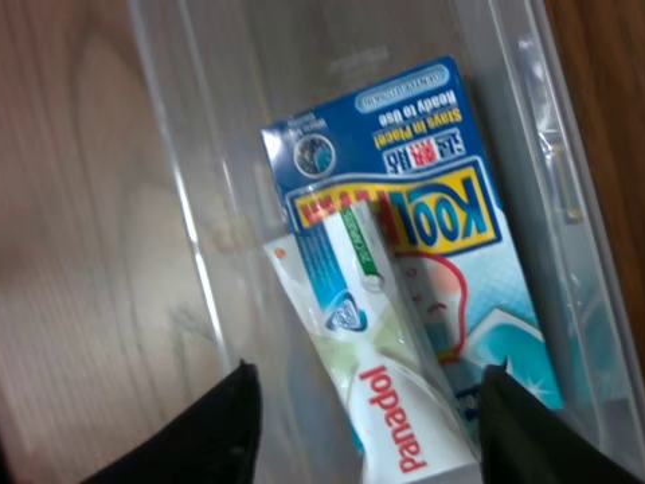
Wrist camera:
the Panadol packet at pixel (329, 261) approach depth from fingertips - 9.3 centimetres
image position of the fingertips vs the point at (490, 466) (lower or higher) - higher
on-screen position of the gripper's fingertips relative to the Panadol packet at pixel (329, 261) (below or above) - below
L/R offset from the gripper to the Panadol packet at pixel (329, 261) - left: 1.7 centimetres
